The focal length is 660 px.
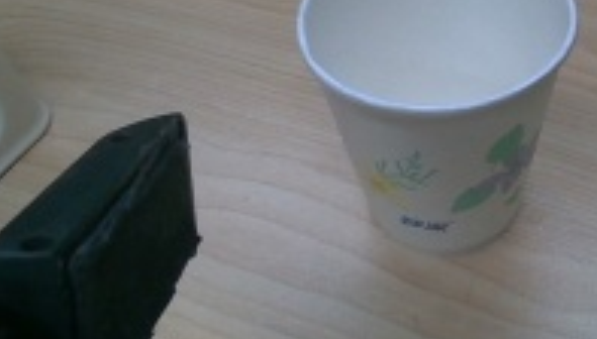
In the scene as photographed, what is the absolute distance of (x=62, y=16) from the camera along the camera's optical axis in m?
0.33

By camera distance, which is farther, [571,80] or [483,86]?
[571,80]

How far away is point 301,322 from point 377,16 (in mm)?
96

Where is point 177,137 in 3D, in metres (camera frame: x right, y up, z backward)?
(-0.016, 0.005, -0.093)

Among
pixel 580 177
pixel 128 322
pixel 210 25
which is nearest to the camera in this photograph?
pixel 128 322

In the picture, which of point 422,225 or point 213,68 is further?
point 213,68

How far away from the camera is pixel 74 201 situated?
0.08 m

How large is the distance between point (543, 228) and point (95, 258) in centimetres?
17.1

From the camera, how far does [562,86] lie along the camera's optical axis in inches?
9.58

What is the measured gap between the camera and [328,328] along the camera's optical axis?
20.6cm

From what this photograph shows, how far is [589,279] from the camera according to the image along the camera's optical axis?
0.645ft

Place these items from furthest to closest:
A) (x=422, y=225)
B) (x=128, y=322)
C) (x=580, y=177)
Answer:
1. (x=580, y=177)
2. (x=422, y=225)
3. (x=128, y=322)

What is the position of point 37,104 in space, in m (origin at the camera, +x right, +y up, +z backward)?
(-0.104, 0.027, -0.279)

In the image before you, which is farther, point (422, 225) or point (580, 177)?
point (580, 177)

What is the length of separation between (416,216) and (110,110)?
14.8 centimetres

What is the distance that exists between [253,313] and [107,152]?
0.14 m

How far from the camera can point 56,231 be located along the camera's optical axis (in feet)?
0.23

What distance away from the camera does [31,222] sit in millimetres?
73

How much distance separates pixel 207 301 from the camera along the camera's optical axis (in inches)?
8.67

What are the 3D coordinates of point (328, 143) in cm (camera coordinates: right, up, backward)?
(1.2, 1.0, -24.9)

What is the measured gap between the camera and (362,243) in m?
0.22

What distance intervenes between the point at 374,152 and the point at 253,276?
0.07 metres

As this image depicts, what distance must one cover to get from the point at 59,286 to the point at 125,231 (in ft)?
0.04
